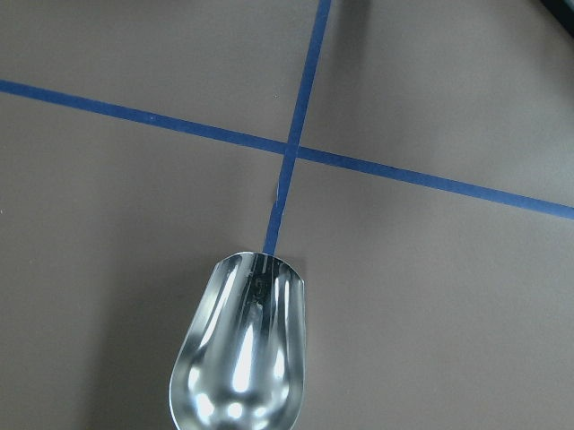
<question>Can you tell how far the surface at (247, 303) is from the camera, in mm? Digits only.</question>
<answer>318</answer>
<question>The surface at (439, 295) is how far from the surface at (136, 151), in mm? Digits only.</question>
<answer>276</answer>
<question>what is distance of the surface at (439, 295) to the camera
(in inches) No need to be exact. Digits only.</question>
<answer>14</answer>
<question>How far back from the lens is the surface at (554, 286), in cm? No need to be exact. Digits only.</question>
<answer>35</answer>
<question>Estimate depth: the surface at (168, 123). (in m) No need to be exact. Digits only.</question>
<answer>0.34</answer>
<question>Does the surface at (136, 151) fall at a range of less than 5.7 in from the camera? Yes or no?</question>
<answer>no</answer>
